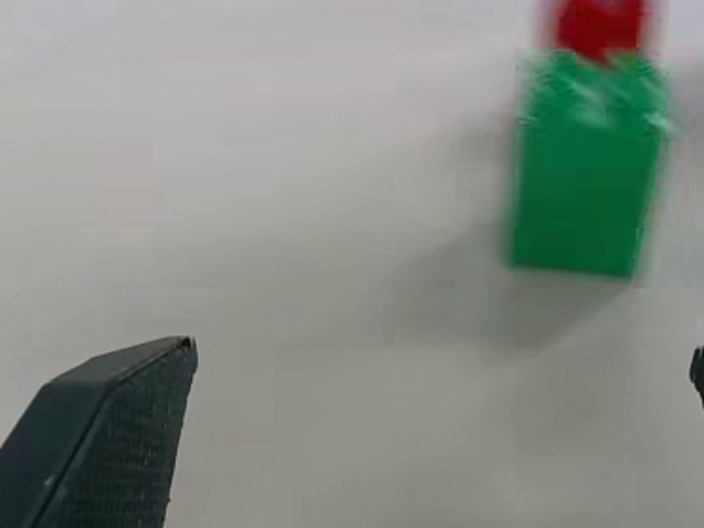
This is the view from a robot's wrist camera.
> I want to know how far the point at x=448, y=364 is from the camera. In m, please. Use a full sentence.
The camera is separated from the point at x=448, y=364 by 0.152 m.
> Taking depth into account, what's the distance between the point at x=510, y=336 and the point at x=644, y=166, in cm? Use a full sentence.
The direct distance between the point at x=510, y=336 and the point at x=644, y=166 works out to 4.8 cm.
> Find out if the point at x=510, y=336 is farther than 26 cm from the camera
No.
